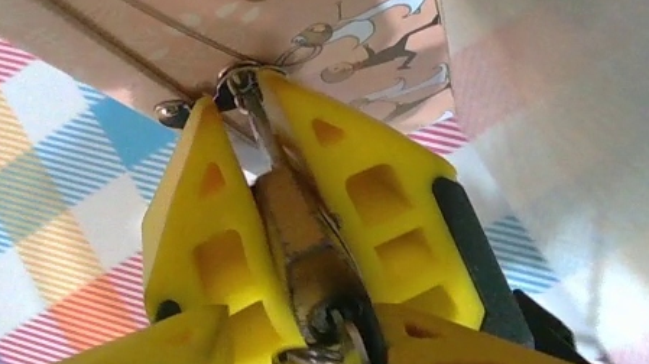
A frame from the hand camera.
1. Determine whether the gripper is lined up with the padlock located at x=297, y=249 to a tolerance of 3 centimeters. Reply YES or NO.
YES
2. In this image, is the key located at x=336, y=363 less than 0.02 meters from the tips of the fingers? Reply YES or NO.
YES
